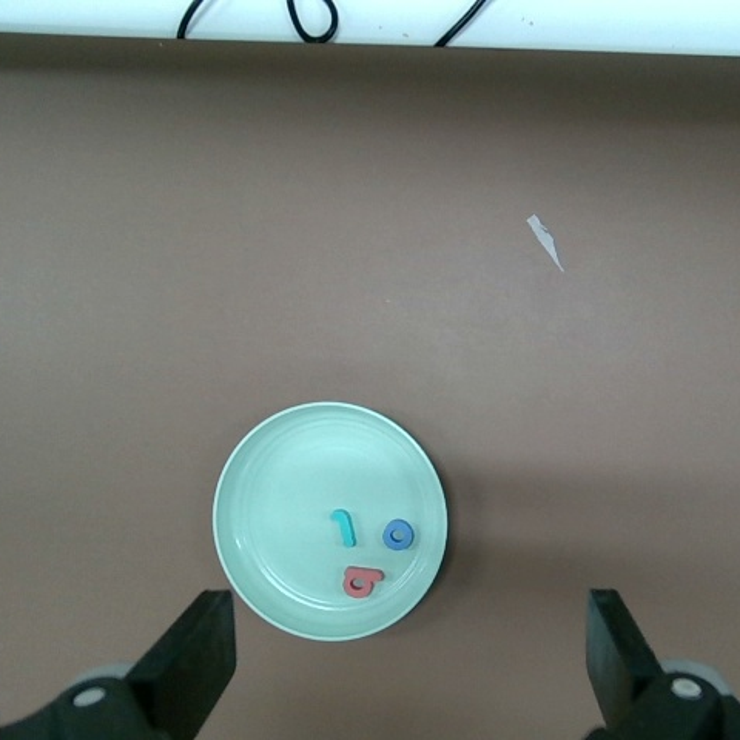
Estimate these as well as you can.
From this vantage point, how far off is the green plate near x=276, y=494? (Unit: millimeters) Answer in JSON.
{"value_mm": 519}
left or right to line up w/ the green plate near x=276, y=494? Answer in JSON.
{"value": "left"}
